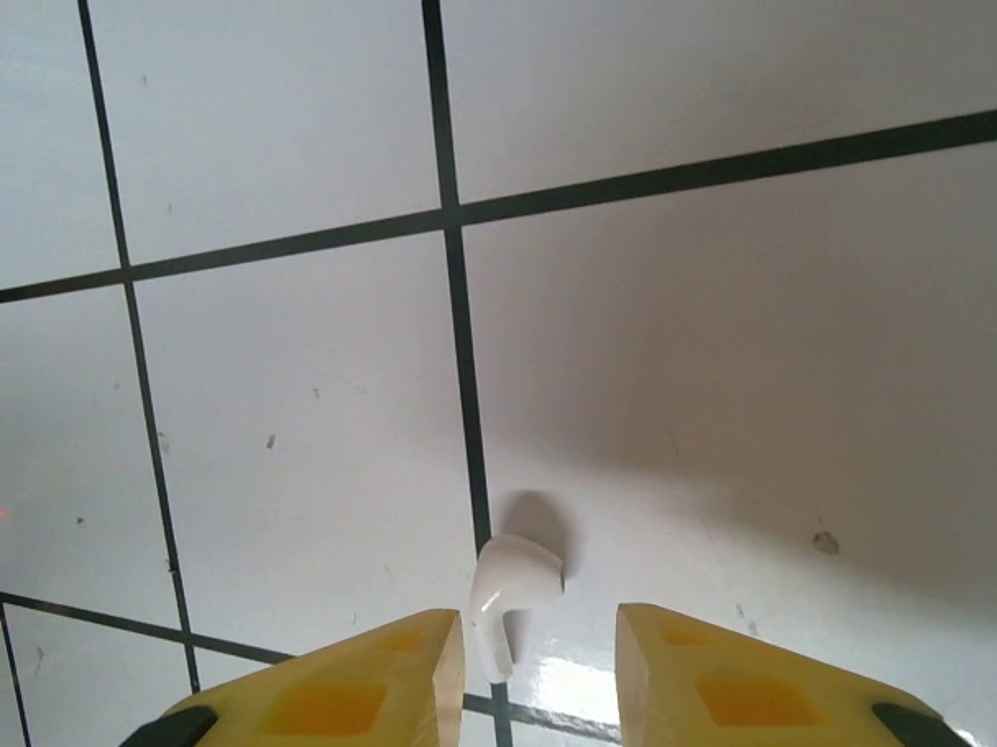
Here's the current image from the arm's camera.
For the fingertips to be even with the white earbud, the arm must advance 1.0 inches.
